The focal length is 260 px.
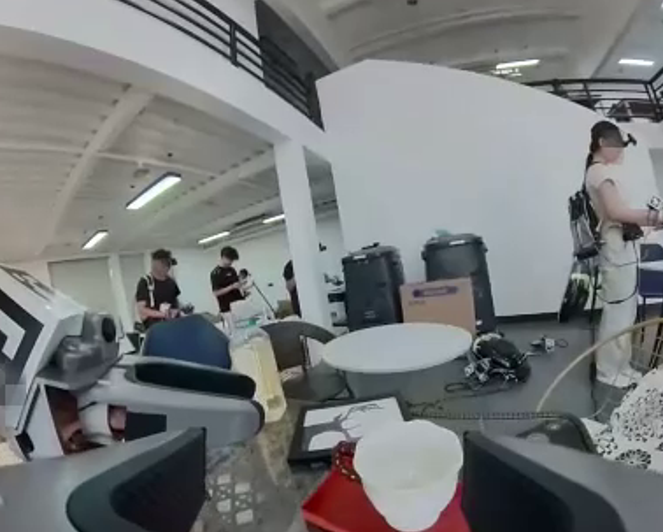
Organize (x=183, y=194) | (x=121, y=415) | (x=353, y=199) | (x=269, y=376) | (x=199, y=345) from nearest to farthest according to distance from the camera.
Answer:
(x=121, y=415), (x=269, y=376), (x=199, y=345), (x=353, y=199), (x=183, y=194)

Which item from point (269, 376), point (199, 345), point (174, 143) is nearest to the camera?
point (269, 376)

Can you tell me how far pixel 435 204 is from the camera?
2.94 metres

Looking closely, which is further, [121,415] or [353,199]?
[353,199]

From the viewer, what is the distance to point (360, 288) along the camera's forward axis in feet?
8.67

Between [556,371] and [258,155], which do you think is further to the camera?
[258,155]

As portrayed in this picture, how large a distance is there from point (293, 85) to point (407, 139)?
171.8cm

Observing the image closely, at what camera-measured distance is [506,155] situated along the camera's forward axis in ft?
8.48

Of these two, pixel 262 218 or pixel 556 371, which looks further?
pixel 262 218

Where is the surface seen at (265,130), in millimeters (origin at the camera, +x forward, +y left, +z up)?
(2512, 643, 1350)

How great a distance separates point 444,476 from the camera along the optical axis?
178 millimetres

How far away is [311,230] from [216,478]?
2559 mm

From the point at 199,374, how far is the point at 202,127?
3.01 metres

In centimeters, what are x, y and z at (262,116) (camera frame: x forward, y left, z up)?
(233.4, 63.7, 140.4)

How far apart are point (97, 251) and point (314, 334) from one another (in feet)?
21.14

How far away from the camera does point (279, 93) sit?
117.72 inches

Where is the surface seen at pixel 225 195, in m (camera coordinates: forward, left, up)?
(4.412, 1.815, 1.239)

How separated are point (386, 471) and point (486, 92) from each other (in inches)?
146.37

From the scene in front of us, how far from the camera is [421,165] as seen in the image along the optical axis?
2987mm

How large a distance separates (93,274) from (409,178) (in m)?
6.69

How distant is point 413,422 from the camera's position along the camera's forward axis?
0.831 ft

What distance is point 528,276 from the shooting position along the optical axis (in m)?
2.54

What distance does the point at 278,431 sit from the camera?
0.42m
